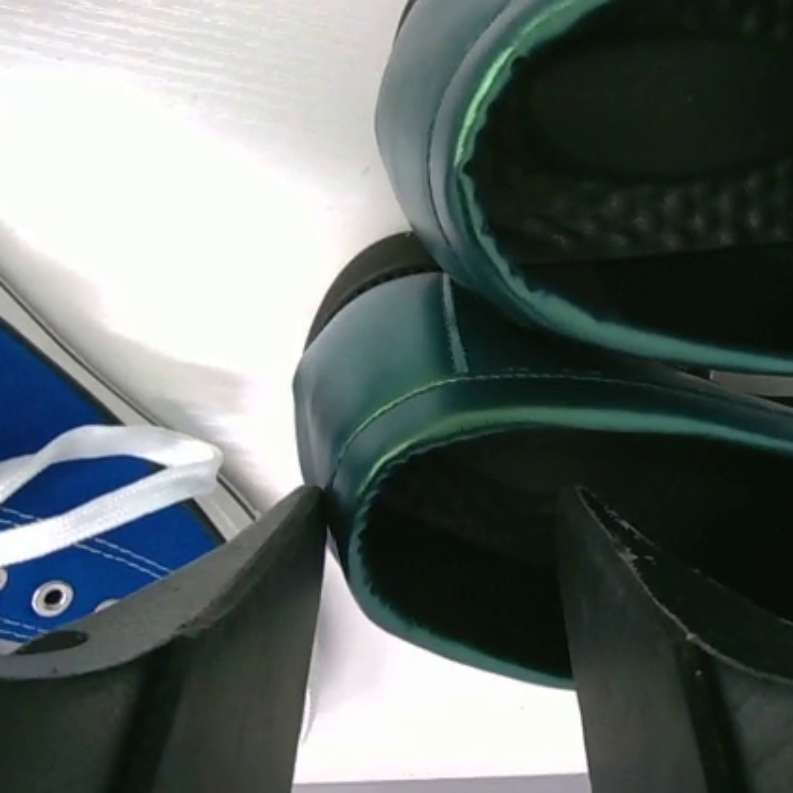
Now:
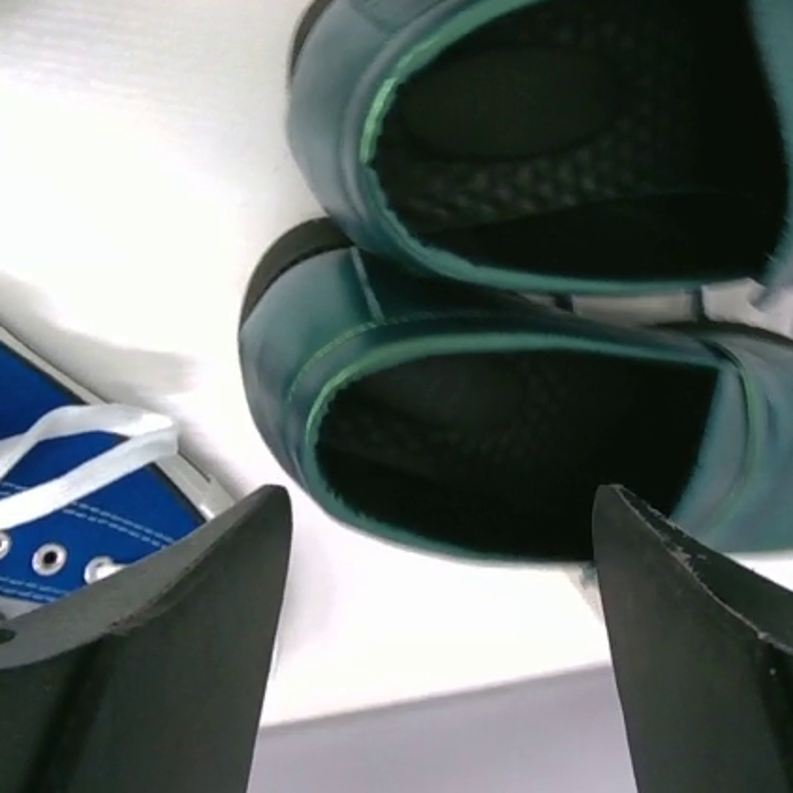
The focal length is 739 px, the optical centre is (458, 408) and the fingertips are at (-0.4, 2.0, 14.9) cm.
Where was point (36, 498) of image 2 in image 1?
[40, 533]
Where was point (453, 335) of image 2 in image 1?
[556, 406]
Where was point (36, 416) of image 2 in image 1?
[53, 434]
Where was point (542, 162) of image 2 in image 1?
[696, 186]
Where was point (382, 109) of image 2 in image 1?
[489, 91]
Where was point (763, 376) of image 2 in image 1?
out of view
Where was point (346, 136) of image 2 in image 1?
[439, 128]
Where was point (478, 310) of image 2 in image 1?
[589, 373]
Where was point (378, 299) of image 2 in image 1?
[464, 345]
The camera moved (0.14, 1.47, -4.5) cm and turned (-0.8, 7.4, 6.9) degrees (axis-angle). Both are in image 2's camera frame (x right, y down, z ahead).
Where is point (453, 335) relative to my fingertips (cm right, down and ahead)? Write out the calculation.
In image 1: (556, 406)
Lens distortion: small
With the camera's turn undone = (556, 406) rotated by (0.8, -7.4, -6.9) degrees = (459, 390)
Disparity in y = 390 - 335 = 55 px
Pixels from centre = 390 - 408 = -18 px
Depth = (focal length * move down - pixels from centre * move ahead) / disparity = (739 * 1.47 - (-18) * (-4.5)) / 55 = (1086.33 - 81) / 55 = 1005.33 / 55 = 18.3 cm
Right of the camera = (x - centre x) * depth / focal length = (453 - 458) * 18.3 / 739 = -0.1 cm
Down from the camera = (y - centre y) * depth / focal length = (335 - 408) * 18.3 / 739 = -1.8 cm
Offset = (right, down, depth) - fingertips = (-0.1, -1.8, 18.3) - (-0.4, 2.0, 14.9) = (0.3, -3.8, 3.4) cm
Between the fingers? no
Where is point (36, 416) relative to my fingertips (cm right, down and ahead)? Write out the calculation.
In image 1: (53, 434)
Lens distortion: small
With the camera's turn undone = (53, 434) rotated by (0.8, -7.4, -6.9) degrees = (-75, 484)
Disparity in x = -75 - 36 = -111 px
Pixels from centre = -75 - 458 = -533 px
Depth = (focal length * move right - pixels from centre * move ahead) / disparity = (739 * 0.14 - (-533) * (-4.5)) / (-111) = (103.46 - 2398.5) / (-111) = -2295.04 / (-111) = 20.7 cm
Right of the camera = (x - centre x) * depth / focal length = (36 - 458) * 20.7 / 739 = -11.8 cm
Down from the camera = (y - centre y) * depth / focal length = (416 - 408) * 20.7 / 739 = 0.2 cm
Offset = (right, down, depth) - fingertips = (-11.8, 0.2, 20.7) - (-0.4, 2.0, 14.9) = (-11.4, -1.8, 5.8) cm
Between the fingers? no
